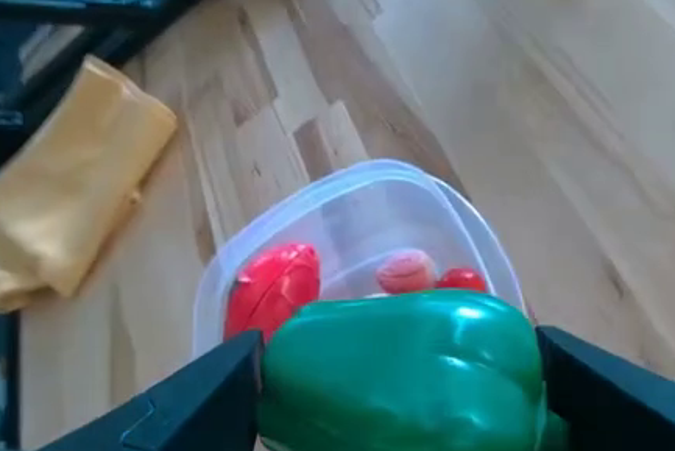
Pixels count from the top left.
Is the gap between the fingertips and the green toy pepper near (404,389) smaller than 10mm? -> no
